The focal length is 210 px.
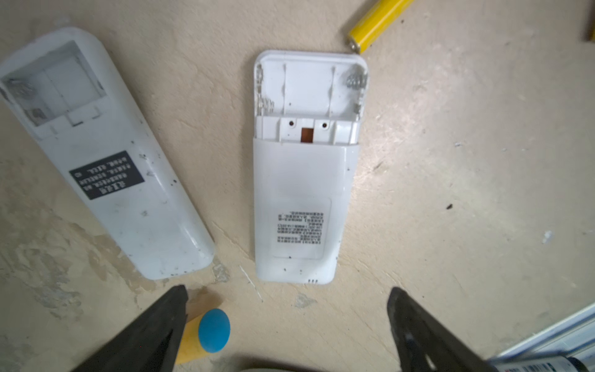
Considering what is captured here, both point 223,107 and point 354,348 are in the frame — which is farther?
point 354,348

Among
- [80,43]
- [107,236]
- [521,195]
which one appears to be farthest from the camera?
[107,236]

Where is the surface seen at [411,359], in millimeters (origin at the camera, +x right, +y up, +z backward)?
(48, -64, -79)

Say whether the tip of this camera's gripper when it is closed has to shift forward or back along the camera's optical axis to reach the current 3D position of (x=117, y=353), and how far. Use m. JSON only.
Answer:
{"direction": "back", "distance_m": 0.033}

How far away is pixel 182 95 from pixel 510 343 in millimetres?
306

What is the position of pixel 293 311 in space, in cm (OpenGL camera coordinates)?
(0.6, -10.3, -17.3)

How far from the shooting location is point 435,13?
91 mm

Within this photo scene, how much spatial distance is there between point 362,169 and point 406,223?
0.049m

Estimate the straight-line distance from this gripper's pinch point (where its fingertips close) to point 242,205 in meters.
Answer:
0.061

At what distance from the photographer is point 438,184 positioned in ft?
0.404

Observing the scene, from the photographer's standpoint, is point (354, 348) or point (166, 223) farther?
point (354, 348)

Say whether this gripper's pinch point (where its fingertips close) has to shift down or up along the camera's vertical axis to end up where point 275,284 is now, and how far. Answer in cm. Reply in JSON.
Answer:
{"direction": "down", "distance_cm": 2.5}

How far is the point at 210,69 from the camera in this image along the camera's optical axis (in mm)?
105

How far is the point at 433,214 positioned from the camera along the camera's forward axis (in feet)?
0.431

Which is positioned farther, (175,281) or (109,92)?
(175,281)

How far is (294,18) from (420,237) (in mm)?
143

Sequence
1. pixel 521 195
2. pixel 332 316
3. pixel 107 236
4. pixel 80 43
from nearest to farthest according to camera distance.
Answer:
pixel 80 43 < pixel 521 195 < pixel 107 236 < pixel 332 316

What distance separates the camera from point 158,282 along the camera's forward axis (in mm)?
167

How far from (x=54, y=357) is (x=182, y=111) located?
0.987 ft

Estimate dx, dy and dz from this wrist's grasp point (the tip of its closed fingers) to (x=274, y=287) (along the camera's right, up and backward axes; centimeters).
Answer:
(-0.8, -2.8, -6.9)

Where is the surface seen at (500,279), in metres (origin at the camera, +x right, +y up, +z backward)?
(0.155, -0.067, -0.150)

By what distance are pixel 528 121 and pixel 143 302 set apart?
0.285 m

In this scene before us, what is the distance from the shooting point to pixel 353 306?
0.168 metres

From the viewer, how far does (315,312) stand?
17.3 cm

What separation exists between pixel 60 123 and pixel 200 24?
0.268 feet

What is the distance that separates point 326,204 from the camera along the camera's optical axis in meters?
0.113

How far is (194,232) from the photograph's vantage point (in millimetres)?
124
